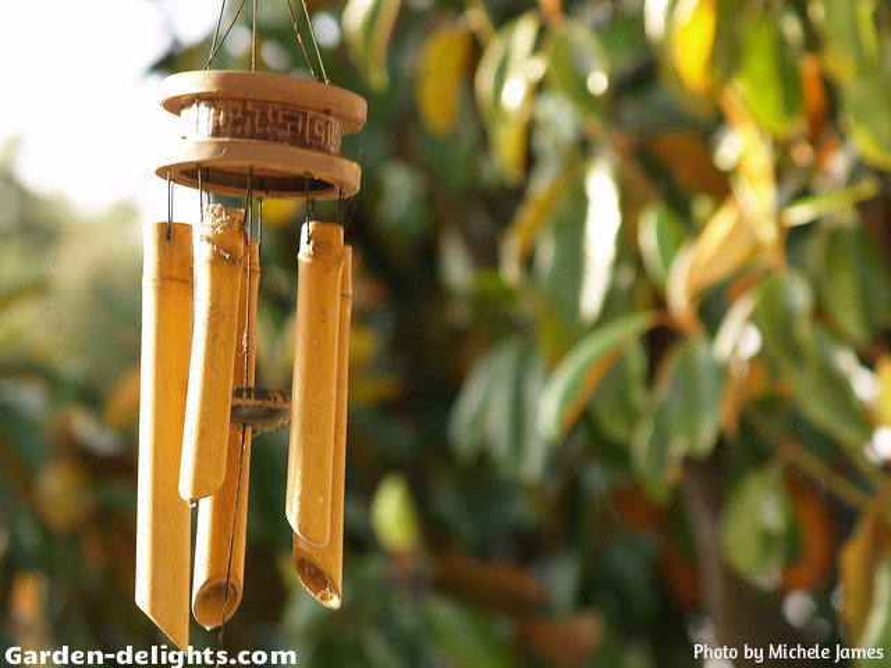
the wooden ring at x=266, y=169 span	10 cm.
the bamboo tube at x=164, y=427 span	20 cm.
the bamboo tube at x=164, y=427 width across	2 cm.
